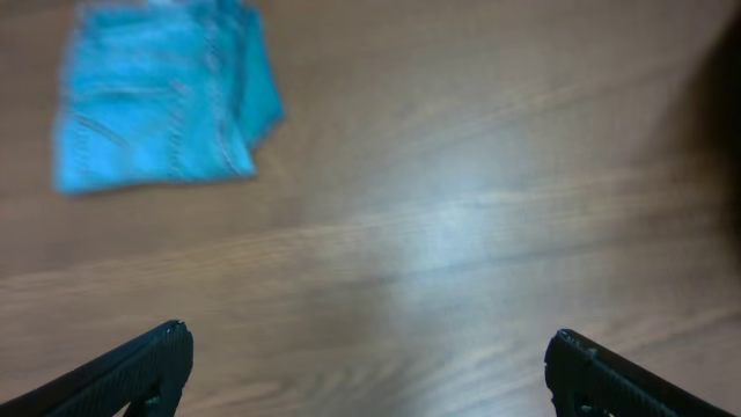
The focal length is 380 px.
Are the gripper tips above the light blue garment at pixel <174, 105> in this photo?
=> No
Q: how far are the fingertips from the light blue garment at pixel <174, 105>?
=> Around 0.428 m
